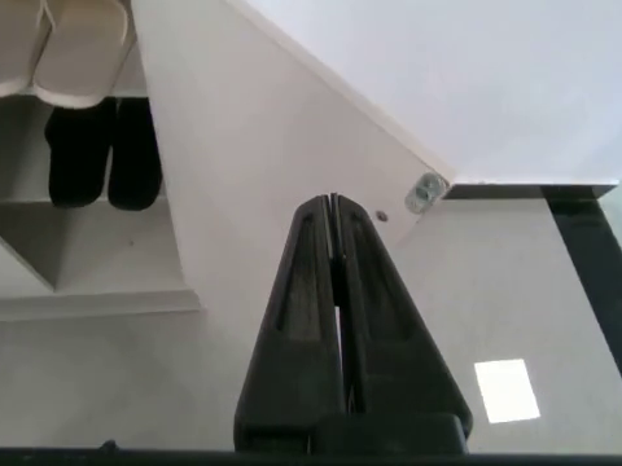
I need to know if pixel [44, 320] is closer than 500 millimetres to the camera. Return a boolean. false
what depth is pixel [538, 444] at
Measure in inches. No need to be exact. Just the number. 44
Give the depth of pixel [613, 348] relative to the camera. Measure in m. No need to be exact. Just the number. 1.27
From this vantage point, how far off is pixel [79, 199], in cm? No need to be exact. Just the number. 66
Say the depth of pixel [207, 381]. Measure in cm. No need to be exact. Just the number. 98
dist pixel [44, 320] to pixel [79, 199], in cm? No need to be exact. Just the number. 46
